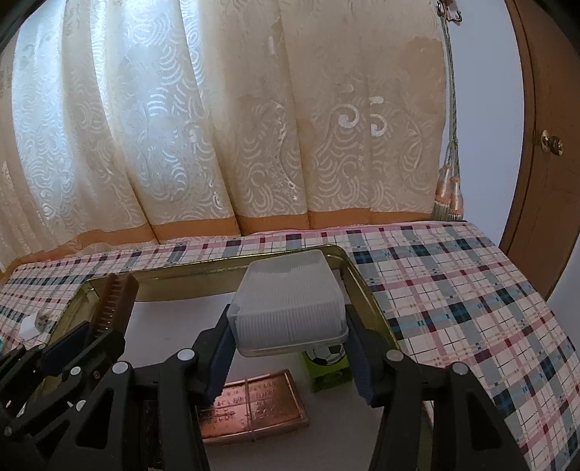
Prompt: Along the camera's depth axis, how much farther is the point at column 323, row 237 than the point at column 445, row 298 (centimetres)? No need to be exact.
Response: approx. 12 cm

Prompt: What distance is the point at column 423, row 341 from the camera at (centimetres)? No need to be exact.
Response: approx. 16 cm

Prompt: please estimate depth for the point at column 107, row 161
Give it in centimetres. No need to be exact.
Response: approx. 25 cm

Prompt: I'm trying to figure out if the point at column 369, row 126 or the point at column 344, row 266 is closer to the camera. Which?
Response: the point at column 344, row 266

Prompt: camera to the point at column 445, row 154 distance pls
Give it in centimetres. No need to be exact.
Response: approx. 32 cm

